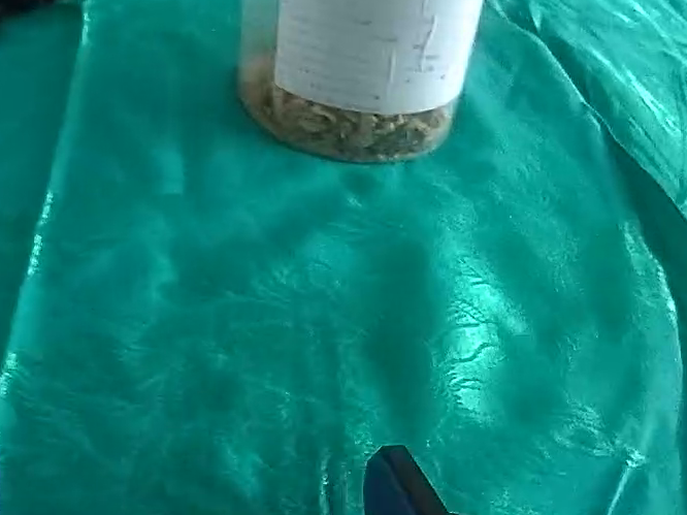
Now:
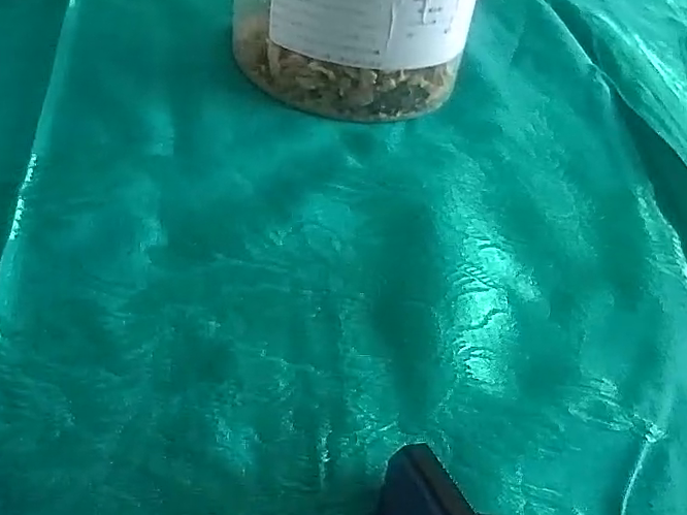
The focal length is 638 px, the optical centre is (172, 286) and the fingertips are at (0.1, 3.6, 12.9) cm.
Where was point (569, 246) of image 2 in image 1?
[557, 282]
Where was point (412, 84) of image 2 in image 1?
[409, 127]
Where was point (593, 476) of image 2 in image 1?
[577, 498]
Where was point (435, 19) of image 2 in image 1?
[432, 65]
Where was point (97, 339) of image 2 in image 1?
[113, 369]
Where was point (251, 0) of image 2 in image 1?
[257, 42]
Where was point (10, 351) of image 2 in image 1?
[31, 379]
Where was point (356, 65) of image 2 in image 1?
[357, 110]
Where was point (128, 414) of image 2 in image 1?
[143, 439]
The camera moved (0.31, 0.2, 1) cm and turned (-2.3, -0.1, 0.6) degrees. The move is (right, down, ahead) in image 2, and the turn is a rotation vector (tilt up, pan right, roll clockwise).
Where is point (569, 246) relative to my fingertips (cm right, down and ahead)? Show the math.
In image 1: (557, 282)
Lens distortion: too large to triangulate
Depth by eye ≈ 15.2 cm
Right of the camera ≈ 11.0 cm
Down from the camera ≈ -1.1 cm
From the fingertips = (right, down, depth) − fingertips = (11.0, -1.1, 15.2) − (0.1, 3.6, 12.9) = (10.9, -4.7, 2.3) cm
Between the fingers? no
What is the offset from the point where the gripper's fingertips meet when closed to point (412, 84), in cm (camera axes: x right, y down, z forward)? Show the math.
In image 1: (409, 127)
Lens distortion: too large to triangulate
Depth by eye ≈ 17.7 cm
Right of the camera ≈ 7.3 cm
Down from the camera ≈ -6.2 cm
From the fingertips = (right, down, depth) − fingertips = (7.3, -6.2, 17.7) − (0.1, 3.6, 12.9) = (7.2, -9.8, 4.8) cm
Between the fingers? no
